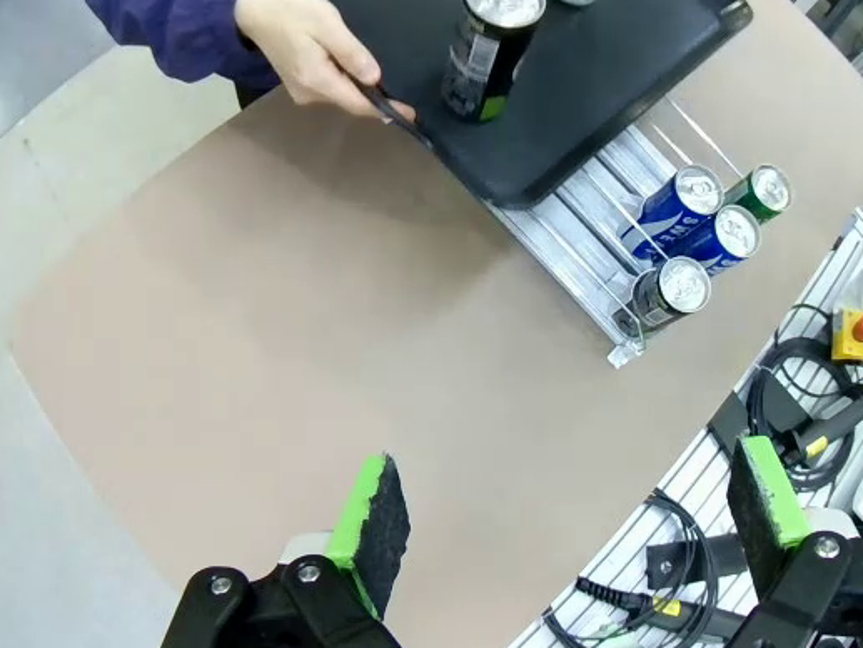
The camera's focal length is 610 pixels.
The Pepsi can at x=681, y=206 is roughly 2 inches across.
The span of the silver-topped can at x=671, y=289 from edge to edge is 2 inches.
